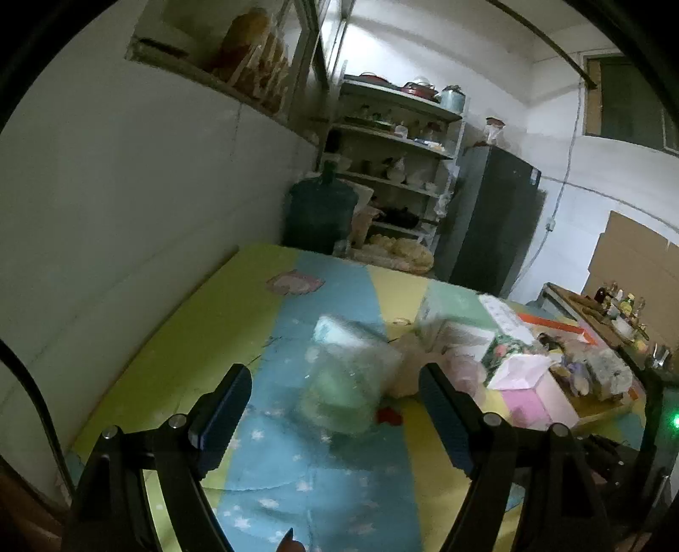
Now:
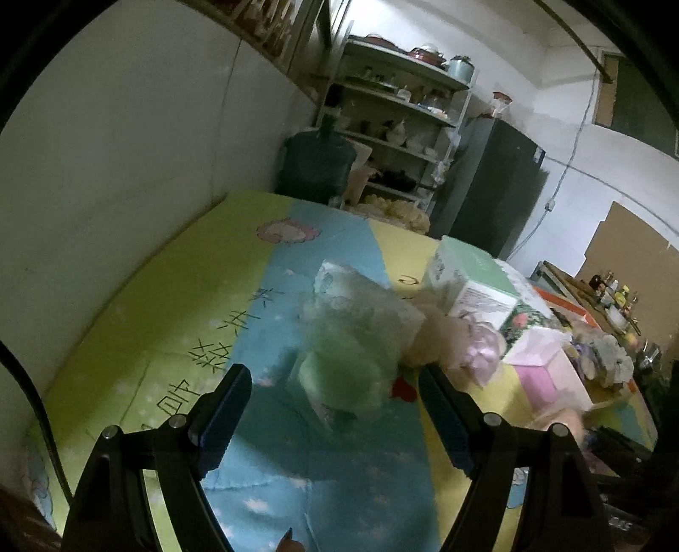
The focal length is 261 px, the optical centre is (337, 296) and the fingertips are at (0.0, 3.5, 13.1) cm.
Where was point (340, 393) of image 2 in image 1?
[335, 418]
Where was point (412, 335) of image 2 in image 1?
[392, 373]
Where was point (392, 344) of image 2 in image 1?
[375, 381]
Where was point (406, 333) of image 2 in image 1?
[387, 371]
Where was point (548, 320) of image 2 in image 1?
[529, 347]
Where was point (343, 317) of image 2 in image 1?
[337, 359]
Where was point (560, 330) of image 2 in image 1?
[542, 354]
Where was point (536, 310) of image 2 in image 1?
[516, 339]
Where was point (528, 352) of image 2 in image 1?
[512, 377]
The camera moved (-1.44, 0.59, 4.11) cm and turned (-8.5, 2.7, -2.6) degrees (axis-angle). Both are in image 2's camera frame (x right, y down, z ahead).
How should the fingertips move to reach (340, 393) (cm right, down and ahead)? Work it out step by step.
Match in image 1: (335, 418)
Lens distortion: too large to triangulate
Depth ~ 13.3 cm
Right of the camera ~ 0.2 cm
Down from the camera ~ 5.2 cm
From the fingertips = (right, down, depth) - fingertips = (0.2, 5.2, 13.3) - (0.0, 3.5, 13.1) = (0.2, 1.7, 0.2) cm
Between the fingers? maybe
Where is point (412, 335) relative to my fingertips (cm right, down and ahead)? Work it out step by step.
Match in image 1: (392, 373)
Lens distortion: small
Without the rotation = (392, 373) rotated by (8.5, -2.7, 2.6) degrees = (375, 334)
Shift in x = 375 - 412 = -37 px
Pixels from centre = 375 - 337 = 38 px
Depth = (focal length * move right - pixels from centre * move ahead) / shift = (261 * (-1.44) - 38 * 4.11) / (-37) = (-375.84 - 156.18) / (-37) = -532.02 / (-37) = 14.4 cm
Right of the camera ~ 4.3 cm
Down from the camera ~ 2.3 cm
From the fingertips = (right, down, depth) - fingertips = (4.3, 2.3, 14.4) - (0.0, 3.5, 13.1) = (4.3, -1.2, 1.3) cm
Between the fingers? no
